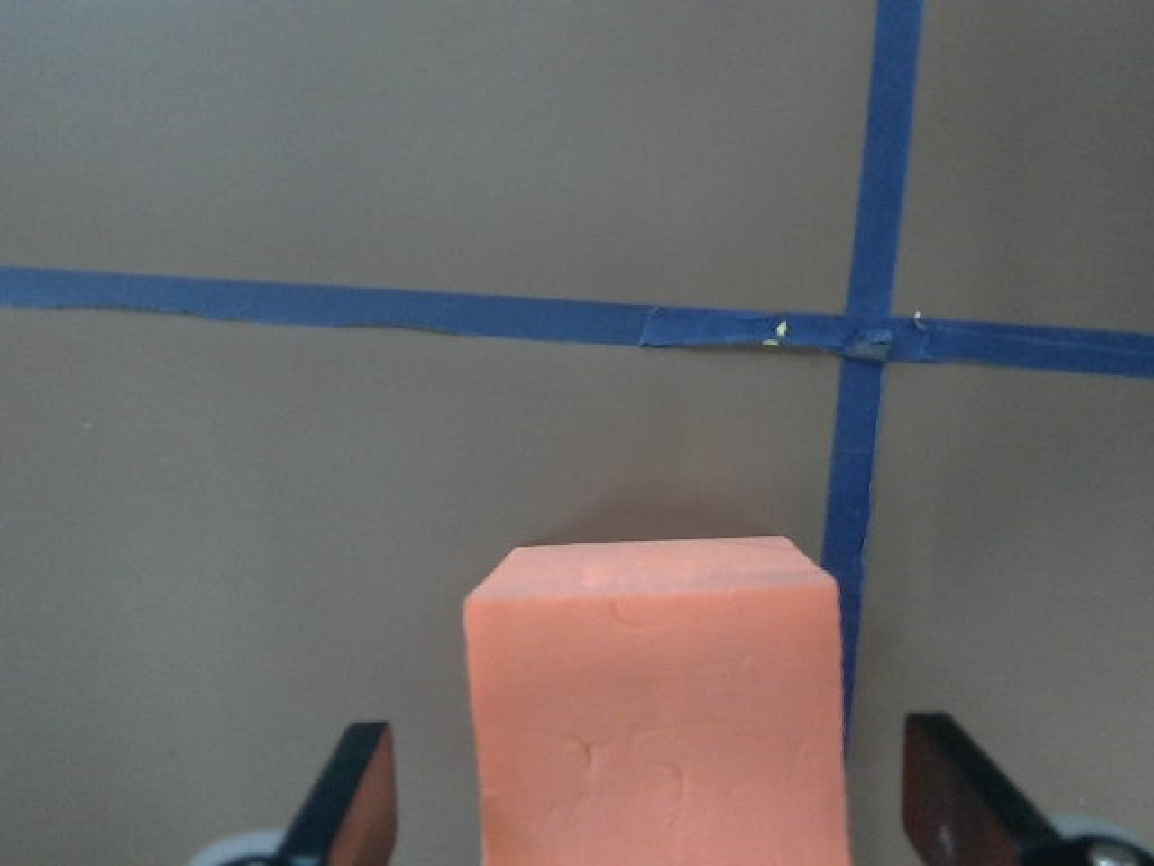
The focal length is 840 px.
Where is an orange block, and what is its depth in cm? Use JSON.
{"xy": [655, 681], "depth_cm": 13.3}
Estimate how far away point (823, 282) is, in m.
0.190
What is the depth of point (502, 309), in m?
0.196
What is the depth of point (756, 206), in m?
0.191
